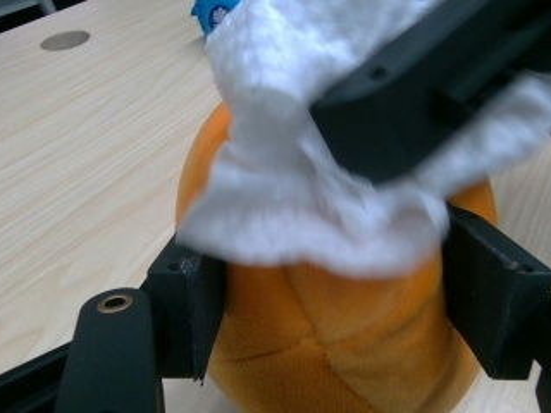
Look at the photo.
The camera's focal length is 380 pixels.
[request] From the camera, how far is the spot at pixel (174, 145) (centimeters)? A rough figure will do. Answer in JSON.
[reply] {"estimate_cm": 27}
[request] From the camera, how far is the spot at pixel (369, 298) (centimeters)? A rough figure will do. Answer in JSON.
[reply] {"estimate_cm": 7}
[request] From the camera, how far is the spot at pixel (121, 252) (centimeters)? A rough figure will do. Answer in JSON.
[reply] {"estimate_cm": 21}
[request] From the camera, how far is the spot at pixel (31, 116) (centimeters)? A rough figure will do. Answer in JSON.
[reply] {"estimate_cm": 31}
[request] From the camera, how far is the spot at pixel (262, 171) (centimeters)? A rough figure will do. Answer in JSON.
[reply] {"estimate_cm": 7}
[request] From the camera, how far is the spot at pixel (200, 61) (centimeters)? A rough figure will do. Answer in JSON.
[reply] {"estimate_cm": 36}
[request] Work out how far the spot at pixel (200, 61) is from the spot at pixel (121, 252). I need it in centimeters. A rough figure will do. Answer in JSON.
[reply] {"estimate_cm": 22}
